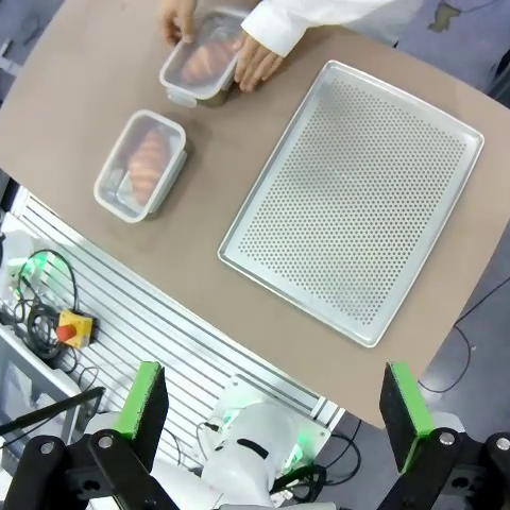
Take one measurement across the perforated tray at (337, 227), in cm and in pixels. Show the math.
Actual size ≈ 30.8 cm
Opposite edges: (272, 154), (432, 245)
Size in pixels = √((432 - 272)² + (245 - 154)²) = 184 px
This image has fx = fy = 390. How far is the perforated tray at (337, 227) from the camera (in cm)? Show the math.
Distance from the camera = focal length · actual size / size in pixels = 390 · 30.8 / 184 = 65.3 cm
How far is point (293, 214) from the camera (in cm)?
63.8
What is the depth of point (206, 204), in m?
0.67
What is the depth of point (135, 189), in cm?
68.5
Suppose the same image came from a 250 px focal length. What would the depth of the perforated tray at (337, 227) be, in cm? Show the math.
Distance from the camera = focal length · actual size / size in pixels = 250 · 30.8 / 184 = 41.8 cm
